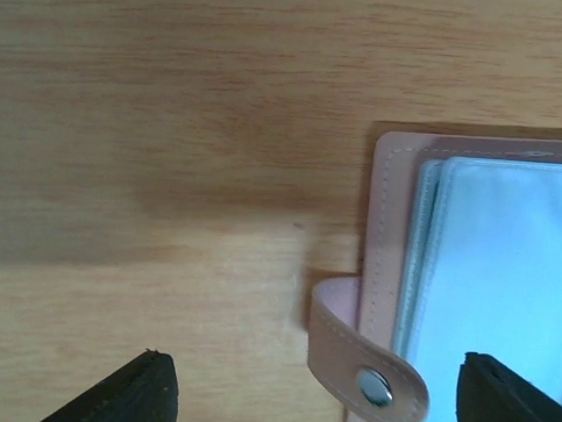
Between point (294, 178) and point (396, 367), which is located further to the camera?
point (294, 178)

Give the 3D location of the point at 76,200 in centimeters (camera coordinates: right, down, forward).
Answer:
(-5.1, -0.3, 11.8)

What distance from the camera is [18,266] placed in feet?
0.401

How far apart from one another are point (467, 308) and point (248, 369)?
70 millimetres

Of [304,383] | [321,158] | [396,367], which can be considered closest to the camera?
[396,367]

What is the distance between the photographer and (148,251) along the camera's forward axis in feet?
0.406

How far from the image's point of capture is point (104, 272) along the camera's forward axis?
12.5cm

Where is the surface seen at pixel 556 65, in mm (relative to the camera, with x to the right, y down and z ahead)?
(73, -39, 115)

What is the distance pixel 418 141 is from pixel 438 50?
0.023 m

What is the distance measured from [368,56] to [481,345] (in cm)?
9.7

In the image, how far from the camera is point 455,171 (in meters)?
0.122

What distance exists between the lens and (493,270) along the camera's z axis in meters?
0.133

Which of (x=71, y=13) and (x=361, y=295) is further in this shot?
(x=361, y=295)

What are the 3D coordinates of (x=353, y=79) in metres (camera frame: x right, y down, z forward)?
(0.018, -0.033, 0.113)

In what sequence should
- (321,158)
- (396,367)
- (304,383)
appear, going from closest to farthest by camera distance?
(396,367) < (321,158) < (304,383)

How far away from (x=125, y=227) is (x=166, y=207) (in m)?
0.012

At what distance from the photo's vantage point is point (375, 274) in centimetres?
13.1

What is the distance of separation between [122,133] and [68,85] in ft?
0.051

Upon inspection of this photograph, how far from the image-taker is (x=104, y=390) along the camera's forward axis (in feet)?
0.251

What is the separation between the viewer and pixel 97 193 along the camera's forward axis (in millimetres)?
118

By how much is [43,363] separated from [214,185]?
71 millimetres

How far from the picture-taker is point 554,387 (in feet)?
0.486
